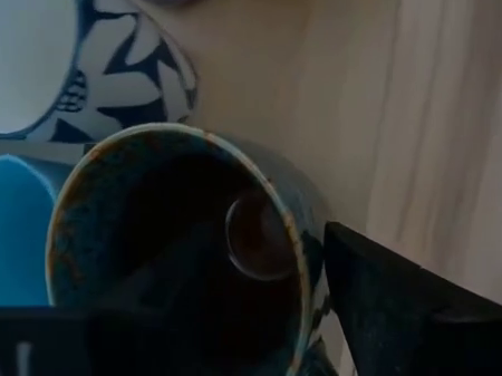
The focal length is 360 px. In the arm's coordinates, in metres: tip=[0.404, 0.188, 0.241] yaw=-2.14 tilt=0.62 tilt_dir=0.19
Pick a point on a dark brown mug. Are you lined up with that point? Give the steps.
Dark brown mug: at (185, 252)
Spot straight below the gripper: (374, 220)
Offset right in the image ≈ -0.009 m
Offset up in the image ≈ 0.000 m
Image right, in the arm's axes = (cos(yaw), sin(yaw)) = (cos(-2.14), sin(-2.14)) = (-0.539, -0.842)
Image up, in the arm's axes = (-sin(yaw), cos(yaw)) = (0.842, -0.539)
Move = offset right × image right + offset up × image up = -0.009 × (-0.539, -0.842) + 0.000 × (0.842, -0.539) = (0.005, 0.008) m
Target = tip + move = (0.404, 0.188) + (0.005, 0.008) = (0.409, 0.196) m
Distance to move = √(0.005² + 0.008²) = 0.009 m
Lined up (within 0.02 m)? 0.009 < 0.02, so yes
